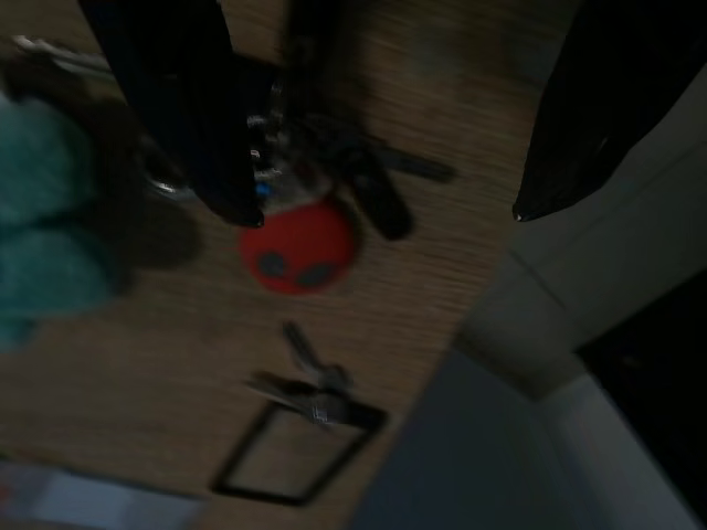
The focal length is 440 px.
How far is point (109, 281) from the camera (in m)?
0.137
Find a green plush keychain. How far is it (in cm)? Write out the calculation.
Location: (57, 271)
Edges: (59, 112), (59, 315)
Apparent size = 315 - 112 = 203 px
Physical size ≈ 5.9 cm
Depth = focal length · physical size / apparent size = 440 · 5.9 / 203 = 12.8 cm
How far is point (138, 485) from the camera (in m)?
0.260
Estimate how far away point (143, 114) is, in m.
0.072
